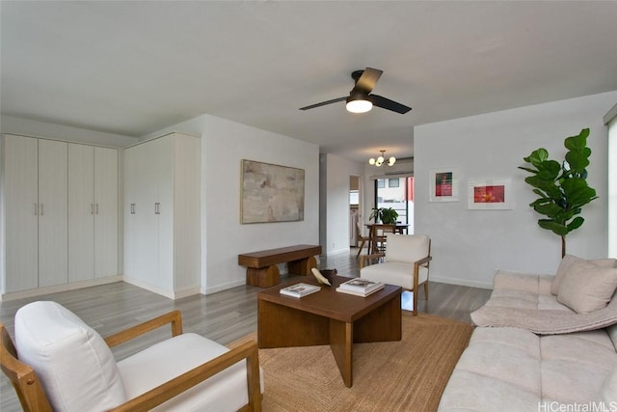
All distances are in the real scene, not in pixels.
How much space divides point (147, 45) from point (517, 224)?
4.64 m

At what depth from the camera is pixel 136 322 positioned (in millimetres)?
3139

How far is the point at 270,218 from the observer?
5.11 m

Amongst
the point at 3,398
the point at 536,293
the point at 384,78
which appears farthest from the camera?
the point at 384,78

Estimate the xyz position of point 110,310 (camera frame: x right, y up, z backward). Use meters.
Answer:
(-2.31, -1.21, -3.54)

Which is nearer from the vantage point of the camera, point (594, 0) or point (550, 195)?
point (594, 0)

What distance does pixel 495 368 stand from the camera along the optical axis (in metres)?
1.39

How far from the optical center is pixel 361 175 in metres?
8.66

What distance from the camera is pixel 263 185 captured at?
196 inches

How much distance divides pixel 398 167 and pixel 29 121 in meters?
7.40

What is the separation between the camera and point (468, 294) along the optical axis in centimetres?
394

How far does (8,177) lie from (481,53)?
5.60m

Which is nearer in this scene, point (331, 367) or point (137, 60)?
point (331, 367)

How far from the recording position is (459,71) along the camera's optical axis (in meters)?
2.90

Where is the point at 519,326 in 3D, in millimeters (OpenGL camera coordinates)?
(1278, -731, -1841)

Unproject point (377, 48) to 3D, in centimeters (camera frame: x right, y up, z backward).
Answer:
(56, 127, -245)

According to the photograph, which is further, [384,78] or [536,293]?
[384,78]

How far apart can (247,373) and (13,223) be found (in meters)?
4.43

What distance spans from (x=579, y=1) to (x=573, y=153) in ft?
6.02

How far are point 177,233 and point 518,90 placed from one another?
14.5 ft

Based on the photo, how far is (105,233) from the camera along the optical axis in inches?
191

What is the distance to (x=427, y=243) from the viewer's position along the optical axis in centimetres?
377

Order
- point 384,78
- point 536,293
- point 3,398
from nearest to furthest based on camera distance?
1. point 3,398
2. point 536,293
3. point 384,78
